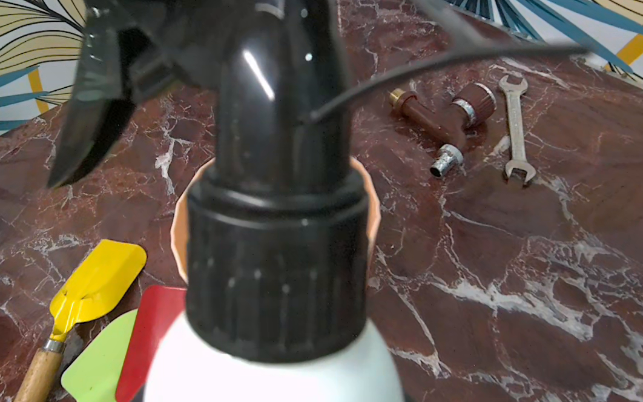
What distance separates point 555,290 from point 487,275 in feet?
0.159

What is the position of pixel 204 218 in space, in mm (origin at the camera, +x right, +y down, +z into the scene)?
(-18, 2, 61)

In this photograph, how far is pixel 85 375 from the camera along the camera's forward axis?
0.322m

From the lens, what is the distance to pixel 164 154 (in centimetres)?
48.5

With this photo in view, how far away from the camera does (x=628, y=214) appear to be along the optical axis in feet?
1.283

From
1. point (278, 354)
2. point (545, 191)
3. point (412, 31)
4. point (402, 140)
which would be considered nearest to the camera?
point (278, 354)

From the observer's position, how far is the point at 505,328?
34.1cm

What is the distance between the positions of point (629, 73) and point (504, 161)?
0.212 meters

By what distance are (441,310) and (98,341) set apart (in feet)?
0.941

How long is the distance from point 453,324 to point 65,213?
418mm

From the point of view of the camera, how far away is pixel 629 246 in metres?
0.374

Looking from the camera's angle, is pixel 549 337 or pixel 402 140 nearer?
pixel 549 337

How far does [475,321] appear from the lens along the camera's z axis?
13.62 inches

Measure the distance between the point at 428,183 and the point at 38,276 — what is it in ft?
1.350

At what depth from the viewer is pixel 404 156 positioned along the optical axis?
17.67 inches

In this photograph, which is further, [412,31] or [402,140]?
[412,31]

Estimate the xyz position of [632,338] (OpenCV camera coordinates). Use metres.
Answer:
(0.220, 0.090, 0.333)

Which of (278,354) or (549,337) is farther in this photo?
(549,337)

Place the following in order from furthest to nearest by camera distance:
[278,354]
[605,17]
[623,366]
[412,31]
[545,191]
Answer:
[412,31] > [605,17] > [545,191] > [623,366] > [278,354]

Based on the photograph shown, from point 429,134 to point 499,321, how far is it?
0.190 m

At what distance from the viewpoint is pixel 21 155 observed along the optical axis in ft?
1.664

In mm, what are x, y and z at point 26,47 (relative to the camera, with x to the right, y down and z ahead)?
(-447, -217, 552)

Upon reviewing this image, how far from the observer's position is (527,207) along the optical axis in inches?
15.84
